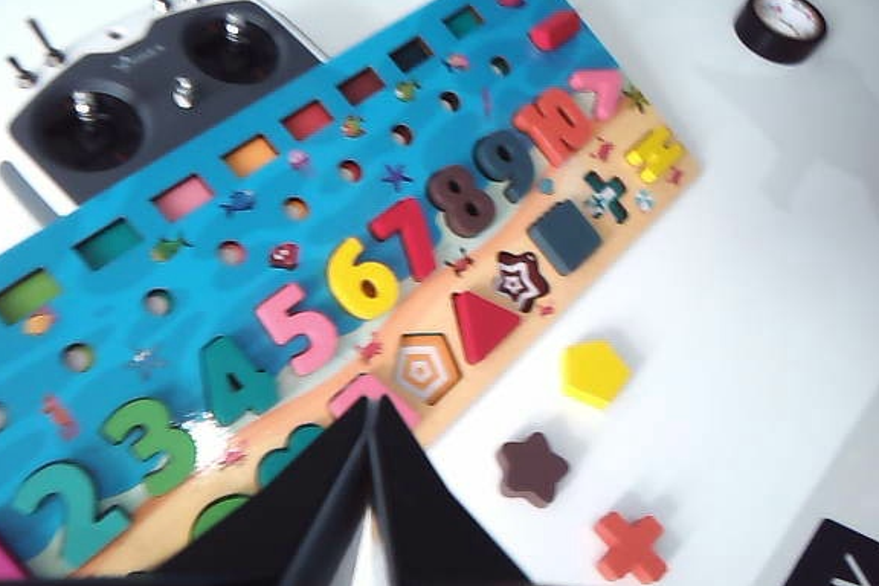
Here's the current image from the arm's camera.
What's the fingertip-to-target distance if the target is the remote controller at <139, 90> in centimetres? Use a full sentence.
The remote controller at <139, 90> lies roughly 27.4 cm from the fingertips.
